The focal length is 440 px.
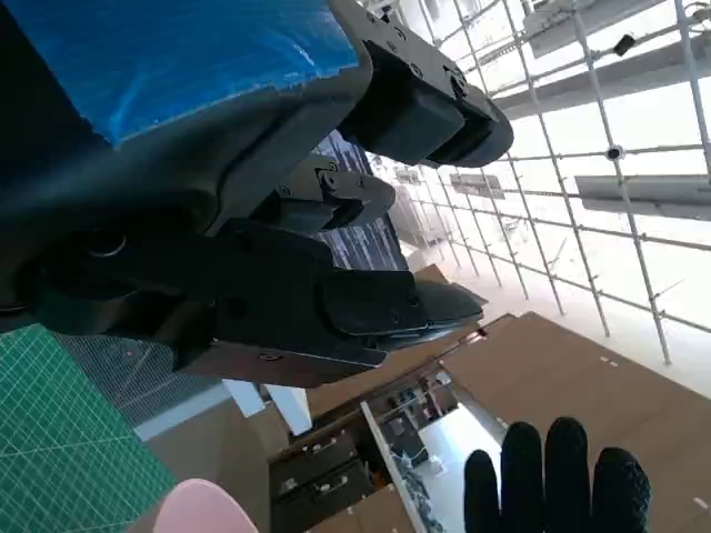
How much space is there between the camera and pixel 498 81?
344.6cm

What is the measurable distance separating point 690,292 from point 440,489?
6.298 feet

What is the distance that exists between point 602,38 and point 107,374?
9.437ft

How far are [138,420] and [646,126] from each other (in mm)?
2794

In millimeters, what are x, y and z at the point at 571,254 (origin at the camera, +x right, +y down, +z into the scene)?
(1744, -117, 3475)

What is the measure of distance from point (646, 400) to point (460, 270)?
306.9cm

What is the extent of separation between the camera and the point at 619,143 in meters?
2.611

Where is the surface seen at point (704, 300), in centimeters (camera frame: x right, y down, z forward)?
(205.8, 18.2, 252.9)

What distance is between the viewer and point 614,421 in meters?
2.212

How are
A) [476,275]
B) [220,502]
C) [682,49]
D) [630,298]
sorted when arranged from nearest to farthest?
1. [220,502]
2. [682,49]
3. [630,298]
4. [476,275]

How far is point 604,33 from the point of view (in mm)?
2384

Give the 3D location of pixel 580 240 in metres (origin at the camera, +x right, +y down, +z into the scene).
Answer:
(1.701, -0.218, 3.255)

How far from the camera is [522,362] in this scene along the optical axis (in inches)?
117.02

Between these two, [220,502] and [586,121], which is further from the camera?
[586,121]

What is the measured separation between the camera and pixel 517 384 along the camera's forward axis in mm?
2788

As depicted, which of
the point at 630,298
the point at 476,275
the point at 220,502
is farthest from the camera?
the point at 476,275

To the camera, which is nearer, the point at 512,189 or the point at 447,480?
the point at 447,480

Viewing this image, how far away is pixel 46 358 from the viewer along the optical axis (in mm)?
365

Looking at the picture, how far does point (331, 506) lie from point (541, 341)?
5.891ft

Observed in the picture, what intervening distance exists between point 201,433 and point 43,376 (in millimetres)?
2052

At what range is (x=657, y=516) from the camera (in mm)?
1728

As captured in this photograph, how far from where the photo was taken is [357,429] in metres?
3.043
